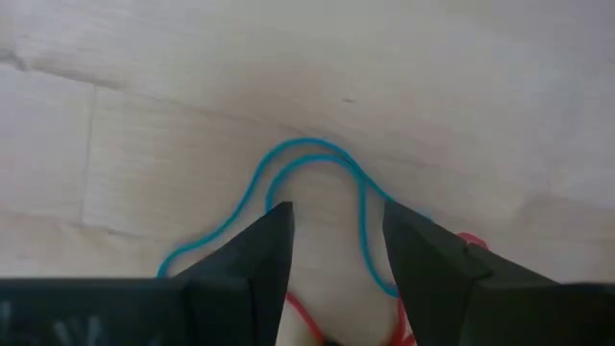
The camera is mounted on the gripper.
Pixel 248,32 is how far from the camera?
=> about 3.8 inches
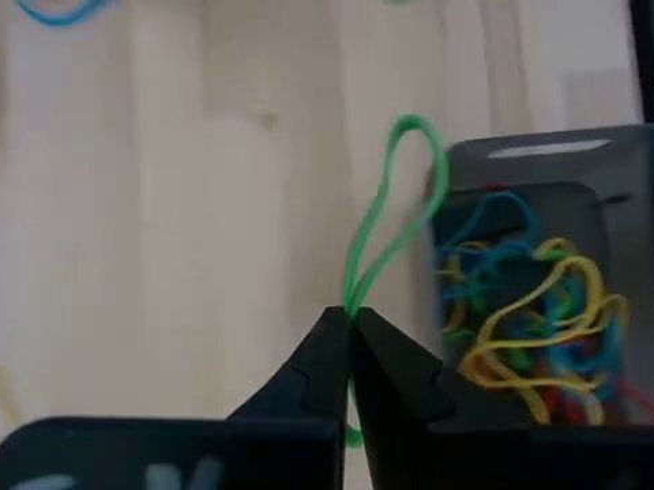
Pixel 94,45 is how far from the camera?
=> about 11.6 inches
